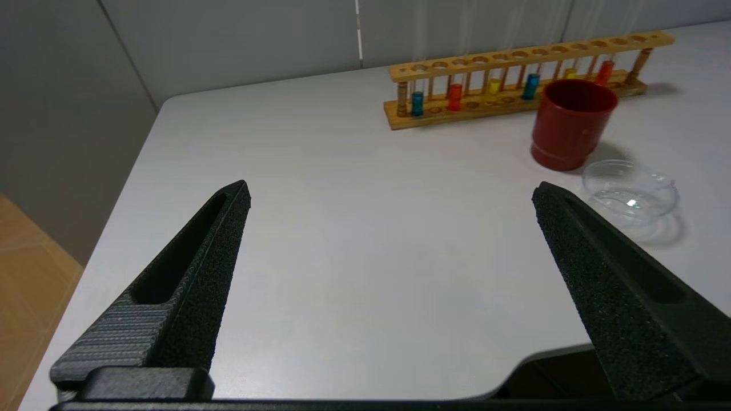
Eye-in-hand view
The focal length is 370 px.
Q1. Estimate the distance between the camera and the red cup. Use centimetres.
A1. About 42.0 centimetres

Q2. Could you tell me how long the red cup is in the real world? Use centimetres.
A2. About 11.4 centimetres

